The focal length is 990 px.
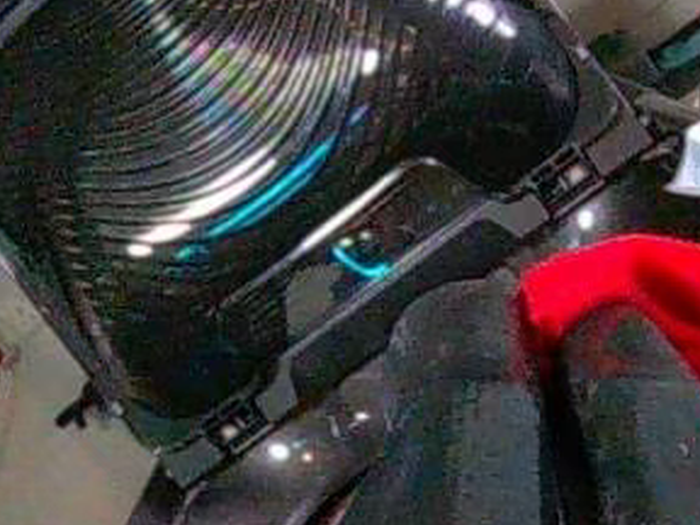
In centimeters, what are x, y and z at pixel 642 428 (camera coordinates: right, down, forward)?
(2.1, 1.2, 6.9)

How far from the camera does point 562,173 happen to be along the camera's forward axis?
29.73 inches

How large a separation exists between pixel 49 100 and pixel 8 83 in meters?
0.05

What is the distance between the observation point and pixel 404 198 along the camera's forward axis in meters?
0.80

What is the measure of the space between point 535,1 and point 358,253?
251 mm

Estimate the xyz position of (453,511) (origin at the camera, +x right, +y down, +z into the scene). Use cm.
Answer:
(0.6, 1.6, 6.2)

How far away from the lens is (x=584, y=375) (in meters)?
0.08

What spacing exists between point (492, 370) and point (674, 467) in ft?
0.05

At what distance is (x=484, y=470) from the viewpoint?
2.53 inches

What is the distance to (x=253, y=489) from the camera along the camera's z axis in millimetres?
962

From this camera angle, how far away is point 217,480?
0.96 metres

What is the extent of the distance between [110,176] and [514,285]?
2.684 feet

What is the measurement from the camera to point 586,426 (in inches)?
2.92

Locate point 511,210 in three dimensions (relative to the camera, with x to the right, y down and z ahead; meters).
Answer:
(0.127, -0.042, 0.770)

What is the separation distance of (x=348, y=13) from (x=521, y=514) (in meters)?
0.74

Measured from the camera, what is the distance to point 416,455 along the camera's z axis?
6.7 cm

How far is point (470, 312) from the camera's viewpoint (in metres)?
0.09

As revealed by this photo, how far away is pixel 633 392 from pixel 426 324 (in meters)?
0.02
